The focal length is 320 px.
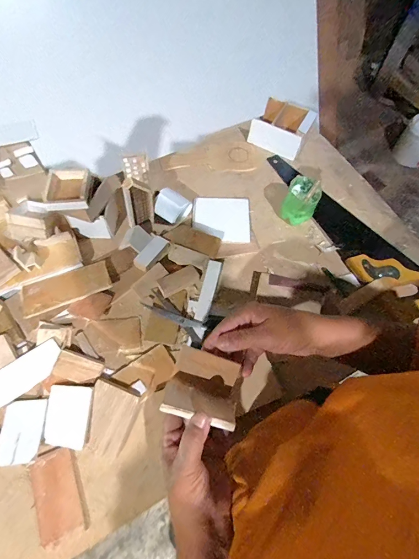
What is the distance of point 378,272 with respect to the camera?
1.727 ft

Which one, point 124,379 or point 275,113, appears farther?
point 275,113

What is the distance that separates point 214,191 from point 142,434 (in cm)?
44.3

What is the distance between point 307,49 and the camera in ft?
3.835

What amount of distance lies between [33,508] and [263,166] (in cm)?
66.8

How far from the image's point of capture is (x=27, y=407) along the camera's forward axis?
43.3 cm

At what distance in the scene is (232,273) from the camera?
0.541 m

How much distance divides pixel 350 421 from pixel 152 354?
11.31 inches

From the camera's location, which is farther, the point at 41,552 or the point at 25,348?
the point at 25,348

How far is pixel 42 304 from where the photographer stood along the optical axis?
478 millimetres

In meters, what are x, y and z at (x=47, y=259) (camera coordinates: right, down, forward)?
(-0.267, -0.033, 0.524)

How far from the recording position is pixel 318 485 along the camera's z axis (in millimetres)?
258

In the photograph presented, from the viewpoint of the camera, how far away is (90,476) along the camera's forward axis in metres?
0.410

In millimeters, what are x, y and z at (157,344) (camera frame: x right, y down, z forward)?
(-79, 99, 482)

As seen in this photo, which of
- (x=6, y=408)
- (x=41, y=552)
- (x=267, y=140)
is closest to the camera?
(x=41, y=552)

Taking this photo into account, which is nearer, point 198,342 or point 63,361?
point 63,361

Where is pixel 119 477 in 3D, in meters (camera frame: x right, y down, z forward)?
(-0.116, 0.257, 0.412)

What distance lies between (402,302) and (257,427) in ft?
1.041

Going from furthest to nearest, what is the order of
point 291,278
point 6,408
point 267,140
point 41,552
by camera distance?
point 267,140, point 291,278, point 6,408, point 41,552

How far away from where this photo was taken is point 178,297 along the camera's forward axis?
20.13 inches

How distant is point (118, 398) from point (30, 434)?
12.6 cm

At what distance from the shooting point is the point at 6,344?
1.450ft

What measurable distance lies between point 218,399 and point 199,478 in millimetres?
79
